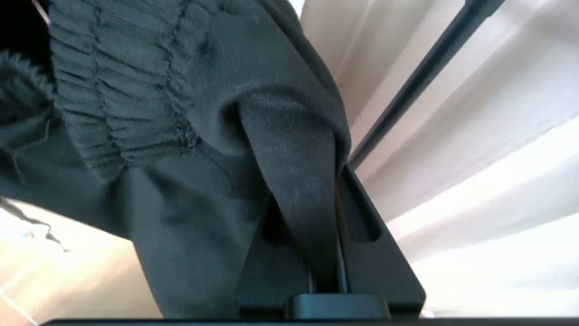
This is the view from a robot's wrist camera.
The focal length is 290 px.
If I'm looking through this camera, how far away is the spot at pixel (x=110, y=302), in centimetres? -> 102.1 cm.
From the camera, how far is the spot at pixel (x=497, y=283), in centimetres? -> 72.8 cm.
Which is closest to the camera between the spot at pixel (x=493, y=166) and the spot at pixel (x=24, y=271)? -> The spot at pixel (x=493, y=166).
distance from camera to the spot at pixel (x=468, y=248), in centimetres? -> 67.3 cm.
